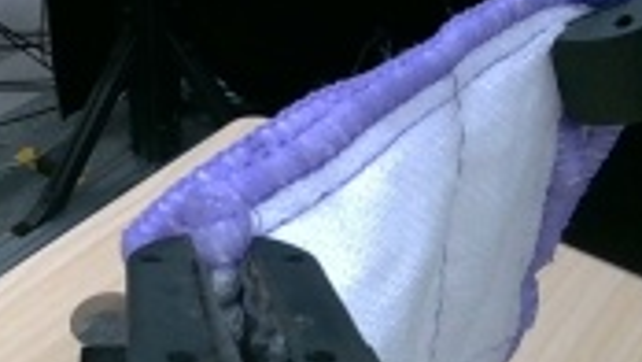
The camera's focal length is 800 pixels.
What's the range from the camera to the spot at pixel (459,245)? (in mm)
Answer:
Looks like 129 mm.
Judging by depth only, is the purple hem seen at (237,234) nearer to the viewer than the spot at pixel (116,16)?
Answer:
Yes
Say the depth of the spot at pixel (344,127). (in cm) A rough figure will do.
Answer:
Roughly 12 cm.
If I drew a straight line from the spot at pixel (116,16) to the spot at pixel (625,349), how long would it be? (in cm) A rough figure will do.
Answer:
Straight line: 120 cm.
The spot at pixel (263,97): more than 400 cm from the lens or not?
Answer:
No
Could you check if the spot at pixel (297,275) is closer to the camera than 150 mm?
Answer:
Yes
